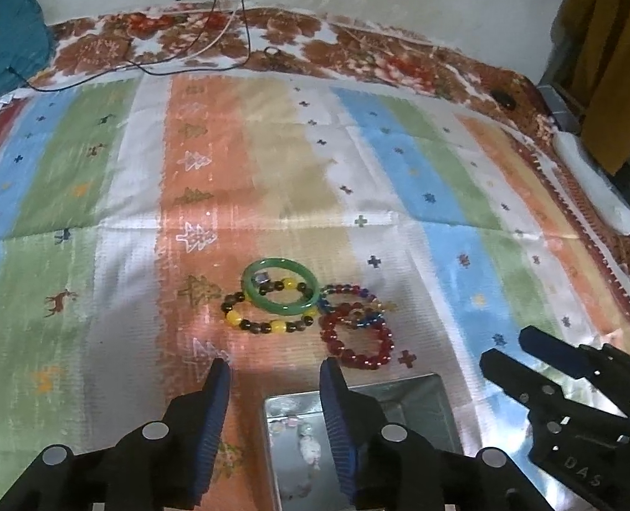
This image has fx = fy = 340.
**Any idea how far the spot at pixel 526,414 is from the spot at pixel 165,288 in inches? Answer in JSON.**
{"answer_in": 16.3}

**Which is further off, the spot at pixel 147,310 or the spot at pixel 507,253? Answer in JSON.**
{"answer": "spot at pixel 507,253"}

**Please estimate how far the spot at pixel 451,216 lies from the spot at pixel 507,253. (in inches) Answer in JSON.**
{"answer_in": 4.4}

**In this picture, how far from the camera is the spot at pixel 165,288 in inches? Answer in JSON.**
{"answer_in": 11.5}

